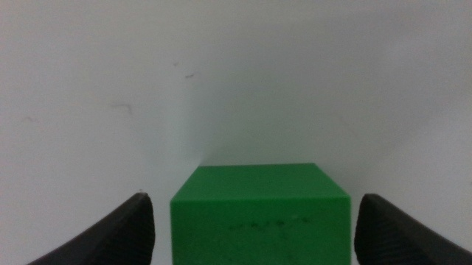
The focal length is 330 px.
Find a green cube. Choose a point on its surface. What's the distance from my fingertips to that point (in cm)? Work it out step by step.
Where the fingertips would meet: pixel (254, 220), depth ≈ 11.9 cm
Green cube: pixel (259, 214), depth ≈ 10.0 cm
Forward = object depth - fingertip depth = 10.0 - 11.9 = -1.9 cm
Right of the fingertips ≈ 0.1 cm
Down from the fingertips ≈ -0.7 cm
Distance = √(forward² + right² + down²) = √((-1.9)² + 0.1² + (-0.7)²) = 2.0 cm
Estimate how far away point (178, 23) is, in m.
0.142
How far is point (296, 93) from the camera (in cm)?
14.4
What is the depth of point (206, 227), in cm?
10.0
